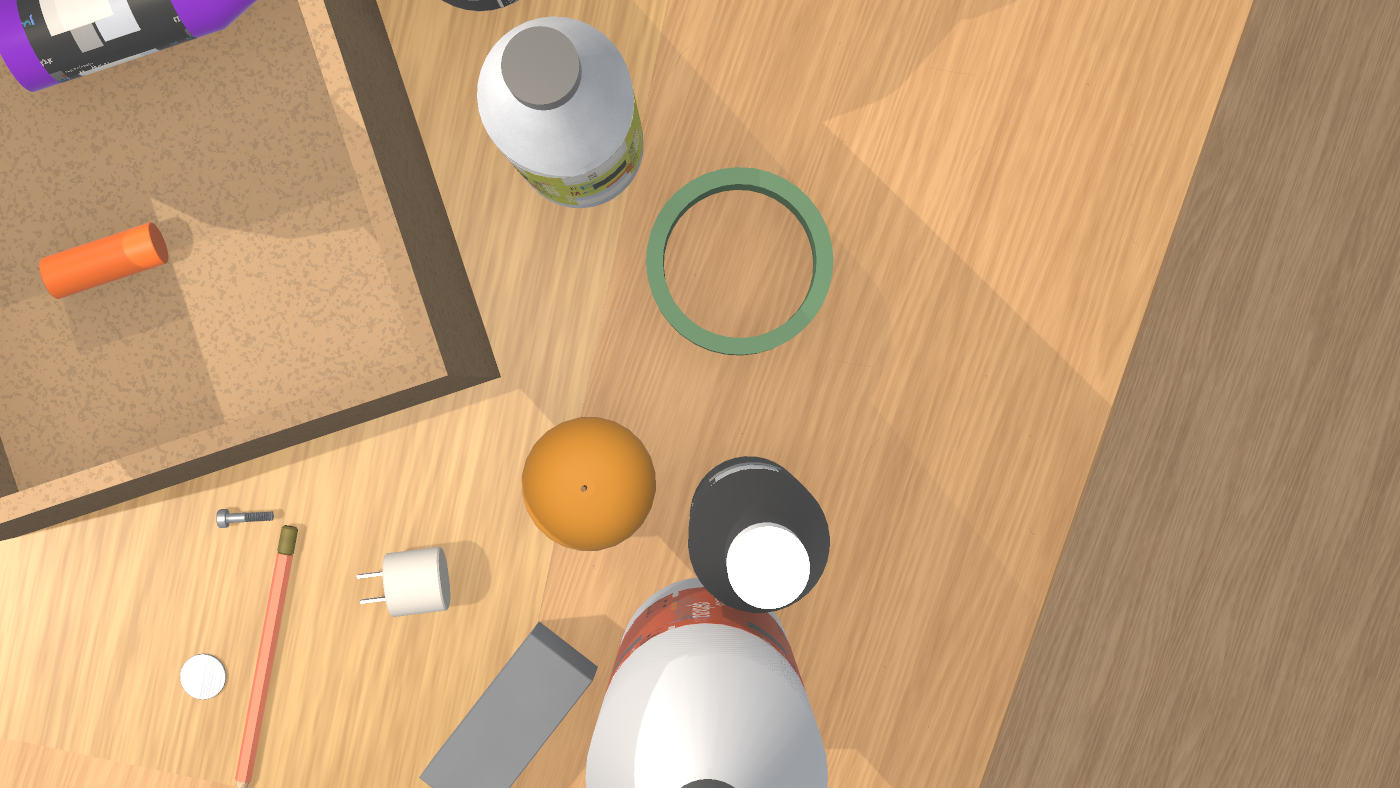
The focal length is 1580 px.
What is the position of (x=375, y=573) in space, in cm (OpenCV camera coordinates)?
(-16.2, 9.0, 78.7)

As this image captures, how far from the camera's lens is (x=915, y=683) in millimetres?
805

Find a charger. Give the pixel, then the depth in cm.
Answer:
(414, 582), 77.6 cm

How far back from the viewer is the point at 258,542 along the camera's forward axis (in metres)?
0.804

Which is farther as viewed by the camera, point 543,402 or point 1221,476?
point 1221,476

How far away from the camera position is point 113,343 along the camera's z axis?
80.0cm

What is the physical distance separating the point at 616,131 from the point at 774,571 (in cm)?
20.5

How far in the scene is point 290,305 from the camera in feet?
2.625

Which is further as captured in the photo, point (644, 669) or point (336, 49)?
point (336, 49)

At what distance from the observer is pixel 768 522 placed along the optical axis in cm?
59.6

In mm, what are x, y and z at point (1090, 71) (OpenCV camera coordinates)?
(199, -164, 803)

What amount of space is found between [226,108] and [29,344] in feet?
0.511

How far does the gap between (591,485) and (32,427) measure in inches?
11.59

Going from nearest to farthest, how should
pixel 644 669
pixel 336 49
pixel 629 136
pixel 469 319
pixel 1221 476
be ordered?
1. pixel 644 669
2. pixel 336 49
3. pixel 629 136
4. pixel 469 319
5. pixel 1221 476

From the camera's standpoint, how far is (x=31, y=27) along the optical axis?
751 mm

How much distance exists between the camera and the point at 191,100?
2.622 feet

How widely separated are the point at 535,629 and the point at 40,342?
0.291 m

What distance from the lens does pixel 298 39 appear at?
31.46 inches
